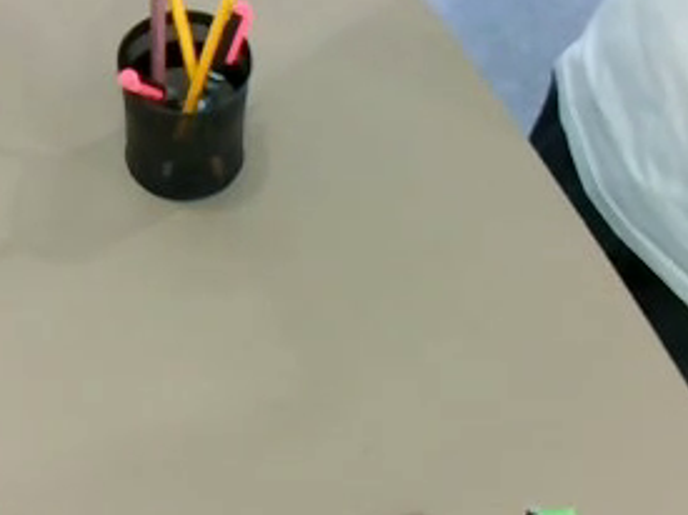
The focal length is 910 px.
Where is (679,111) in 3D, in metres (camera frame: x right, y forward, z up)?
(0.267, 0.685, 0.117)

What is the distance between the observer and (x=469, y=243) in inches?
24.39

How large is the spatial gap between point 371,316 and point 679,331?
397 mm

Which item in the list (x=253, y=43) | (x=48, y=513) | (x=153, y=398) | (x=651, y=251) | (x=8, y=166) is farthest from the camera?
(x=651, y=251)

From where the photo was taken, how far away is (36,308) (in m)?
0.55

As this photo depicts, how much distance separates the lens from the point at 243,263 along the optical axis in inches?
23.03

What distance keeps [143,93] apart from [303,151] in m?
0.15

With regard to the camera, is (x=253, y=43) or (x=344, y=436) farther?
(x=253, y=43)

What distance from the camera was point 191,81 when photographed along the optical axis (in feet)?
1.83

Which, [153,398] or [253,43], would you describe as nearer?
[153,398]

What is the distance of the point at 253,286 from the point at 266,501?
140 mm

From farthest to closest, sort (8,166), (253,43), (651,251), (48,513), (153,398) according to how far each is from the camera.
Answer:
(651,251), (253,43), (8,166), (153,398), (48,513)

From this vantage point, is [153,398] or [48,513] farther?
[153,398]

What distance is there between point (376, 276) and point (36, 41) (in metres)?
0.31

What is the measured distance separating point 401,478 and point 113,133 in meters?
0.31

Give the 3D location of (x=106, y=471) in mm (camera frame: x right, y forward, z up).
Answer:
(-137, 506, -124)

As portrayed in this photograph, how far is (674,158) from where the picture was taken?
0.71m

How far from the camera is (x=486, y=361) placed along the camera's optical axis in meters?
0.58

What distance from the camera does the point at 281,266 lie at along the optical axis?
58.9cm

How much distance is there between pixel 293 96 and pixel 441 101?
0.11 metres

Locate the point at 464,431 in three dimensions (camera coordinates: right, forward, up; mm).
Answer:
(75, 553, -107)

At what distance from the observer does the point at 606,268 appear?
626 millimetres

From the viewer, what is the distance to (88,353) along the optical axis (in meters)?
0.54
